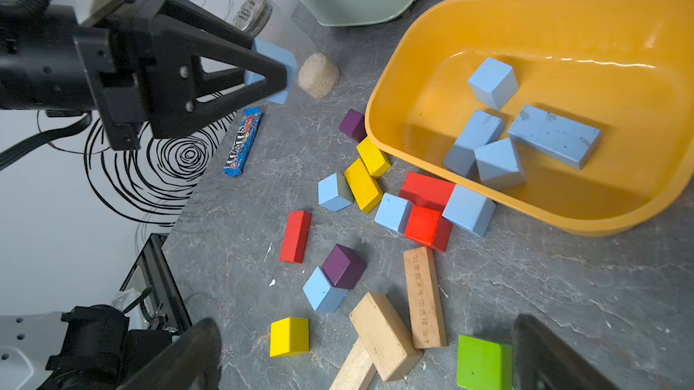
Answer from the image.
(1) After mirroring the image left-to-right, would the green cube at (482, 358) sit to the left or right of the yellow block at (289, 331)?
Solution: Left.
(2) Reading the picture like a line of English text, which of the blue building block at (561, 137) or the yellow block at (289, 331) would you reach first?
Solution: The yellow block.
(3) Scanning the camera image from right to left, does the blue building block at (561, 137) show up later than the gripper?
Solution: No.
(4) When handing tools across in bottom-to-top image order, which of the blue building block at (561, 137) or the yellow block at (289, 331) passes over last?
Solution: The blue building block.
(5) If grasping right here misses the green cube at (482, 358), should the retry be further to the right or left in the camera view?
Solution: Right.
